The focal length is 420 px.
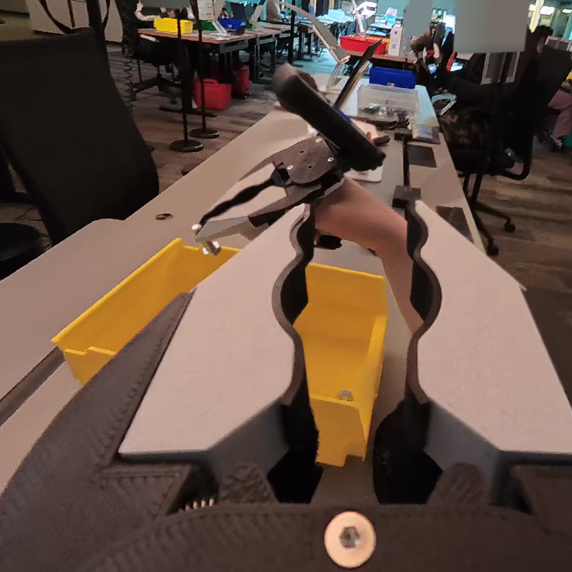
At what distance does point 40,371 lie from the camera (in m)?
0.545

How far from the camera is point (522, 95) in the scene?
174.0cm

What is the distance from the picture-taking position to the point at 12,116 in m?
0.865

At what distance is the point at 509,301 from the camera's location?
3.31 inches

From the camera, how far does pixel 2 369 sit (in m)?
0.548

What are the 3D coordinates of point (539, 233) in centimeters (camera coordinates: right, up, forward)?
(162.4, 33.8, 242.7)

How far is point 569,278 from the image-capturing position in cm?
201.1

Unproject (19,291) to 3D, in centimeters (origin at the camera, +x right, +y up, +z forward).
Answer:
(-35.1, 0.1, 66.8)

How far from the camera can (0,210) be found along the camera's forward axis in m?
2.475

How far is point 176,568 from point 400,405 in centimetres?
45.3

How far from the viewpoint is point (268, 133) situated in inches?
61.16

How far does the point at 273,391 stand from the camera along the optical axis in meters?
0.076

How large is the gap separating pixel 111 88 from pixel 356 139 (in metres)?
1.011

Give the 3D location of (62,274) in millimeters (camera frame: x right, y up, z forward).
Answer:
(-316, 26, 707)
